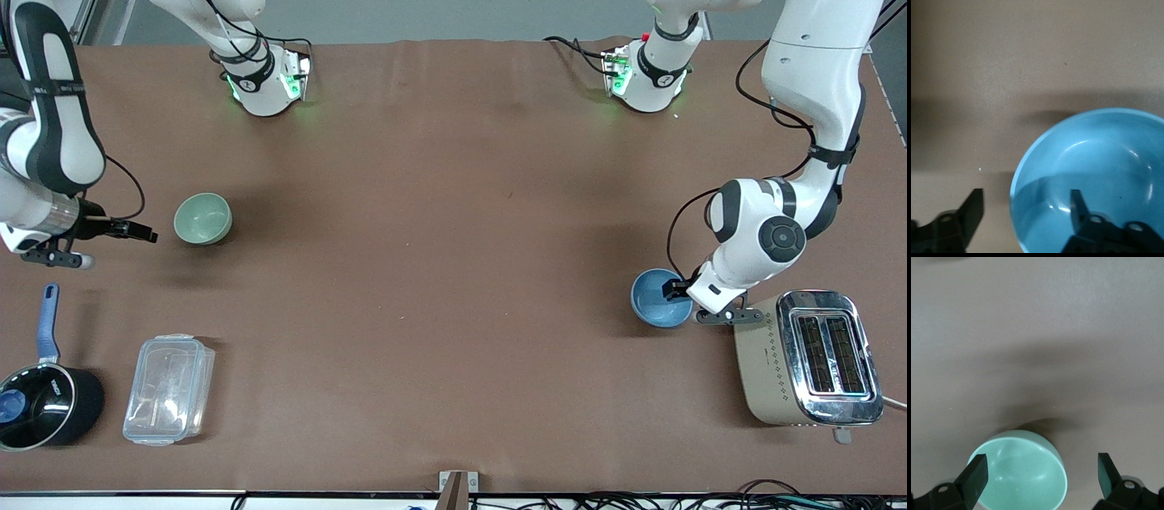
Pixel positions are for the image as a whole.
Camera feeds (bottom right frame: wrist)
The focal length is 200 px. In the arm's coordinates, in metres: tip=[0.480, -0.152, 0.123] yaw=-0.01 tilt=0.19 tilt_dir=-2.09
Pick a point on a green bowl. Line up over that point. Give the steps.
Green bowl: at (1020, 473)
Spot straight below the gripper: (1055, 402)
Gap right in the image ~ -0.057 m
Gap up in the image ~ -0.119 m
Image right, in the arm's axes = (cos(yaw), sin(yaw)) = (cos(-0.01), sin(-0.01)) = (1.000, -0.010)
Image up, in the arm's axes = (-sin(yaw), cos(yaw)) = (0.010, 1.000)
Move = gap right * image right + gap up * image up = -0.057 * (1.000, -0.010) + (-0.119) * (0.010, 1.000) = (-0.058, -0.118) m
New position = tip + move = (0.480, -0.152) + (-0.058, -0.118) = (0.422, -0.270) m
Length of the move = sqrt((-0.058)**2 + (-0.118)**2) = 0.131 m
Lined up already (within 0.02 m)? 0.131 >= 0.02, so no
